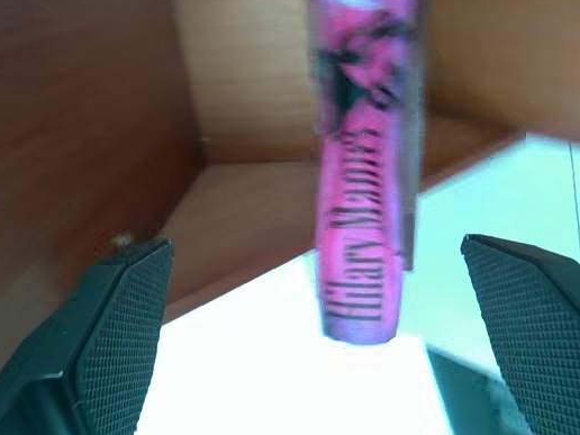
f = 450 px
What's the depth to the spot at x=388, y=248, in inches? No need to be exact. 5
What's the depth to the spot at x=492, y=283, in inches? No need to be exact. 4
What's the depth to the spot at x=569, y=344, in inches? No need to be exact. 3
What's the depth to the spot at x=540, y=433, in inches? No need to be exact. 3
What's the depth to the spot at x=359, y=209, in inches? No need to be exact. 5
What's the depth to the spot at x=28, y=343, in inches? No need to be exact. 3
